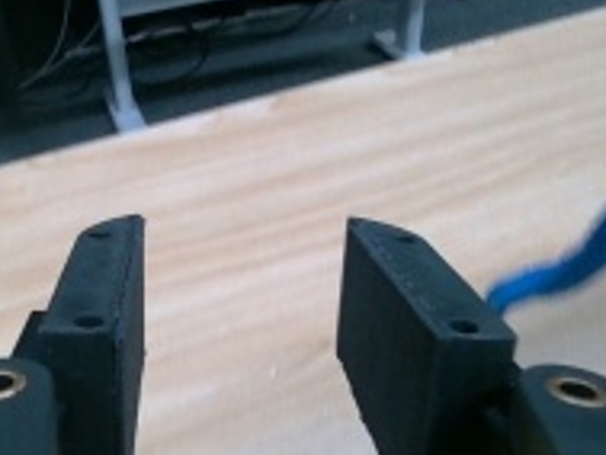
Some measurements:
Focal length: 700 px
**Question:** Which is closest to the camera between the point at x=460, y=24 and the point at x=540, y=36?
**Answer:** The point at x=540, y=36

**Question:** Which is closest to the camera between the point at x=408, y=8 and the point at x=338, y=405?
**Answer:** The point at x=338, y=405

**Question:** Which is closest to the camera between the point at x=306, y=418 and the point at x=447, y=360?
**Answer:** The point at x=447, y=360

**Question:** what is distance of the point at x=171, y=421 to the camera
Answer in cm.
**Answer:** 22.2 centimetres

